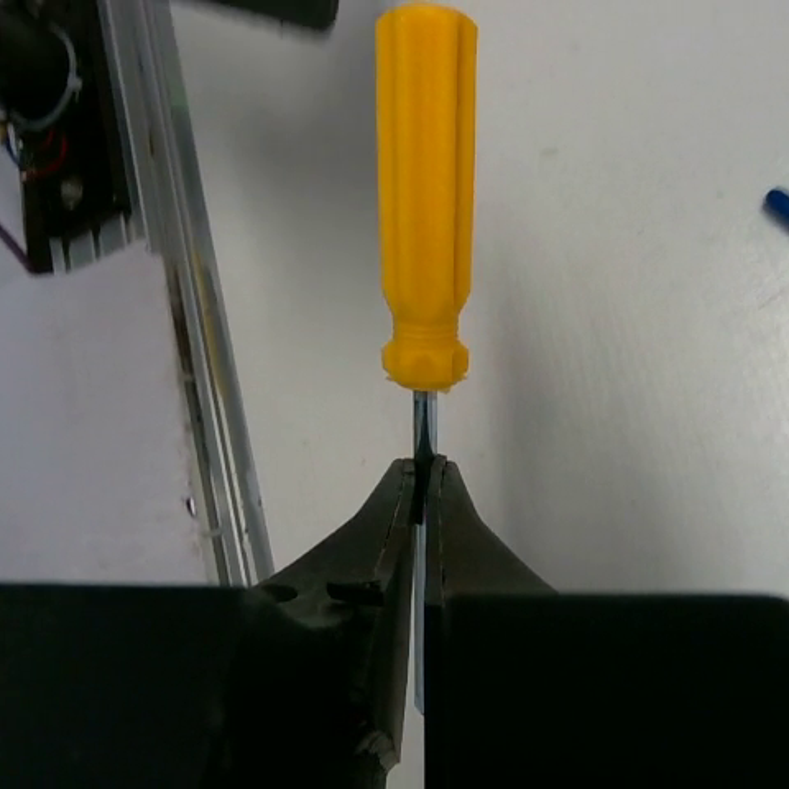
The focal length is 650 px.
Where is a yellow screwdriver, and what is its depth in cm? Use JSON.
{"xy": [426, 41], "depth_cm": 10.3}
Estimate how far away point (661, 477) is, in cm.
27.2
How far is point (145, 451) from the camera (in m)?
0.389
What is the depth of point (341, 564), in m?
0.086
